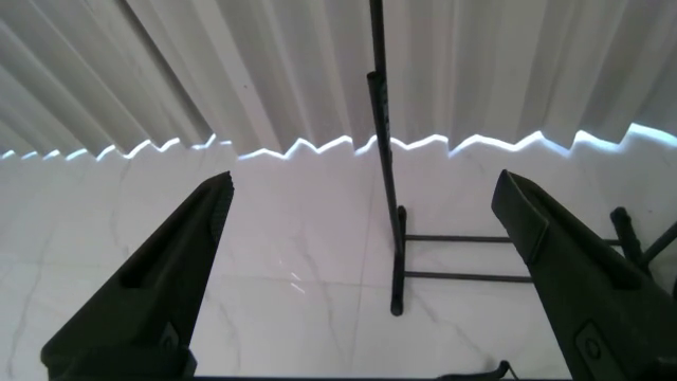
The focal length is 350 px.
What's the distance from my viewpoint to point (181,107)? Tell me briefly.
From where the picture was taken, point (181,107) is about 1.54 metres away.
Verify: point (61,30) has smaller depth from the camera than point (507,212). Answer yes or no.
no
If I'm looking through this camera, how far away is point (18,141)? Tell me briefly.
From the lens, point (18,141) is about 1.82 metres away.
